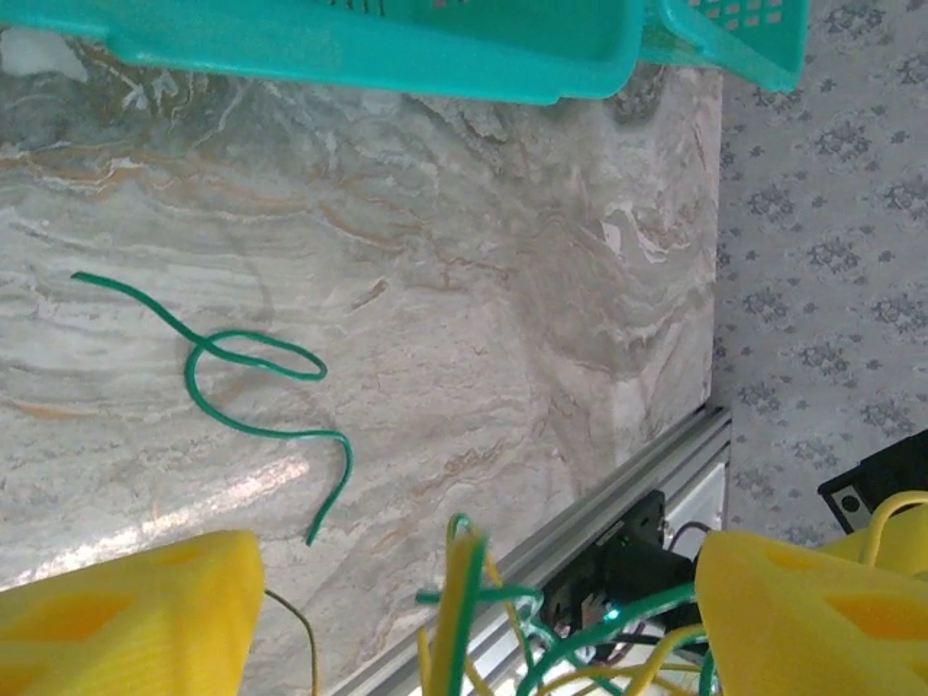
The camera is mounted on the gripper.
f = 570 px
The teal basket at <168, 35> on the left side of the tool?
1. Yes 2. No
1
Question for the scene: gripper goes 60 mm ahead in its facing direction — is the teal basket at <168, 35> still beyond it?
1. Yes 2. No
2
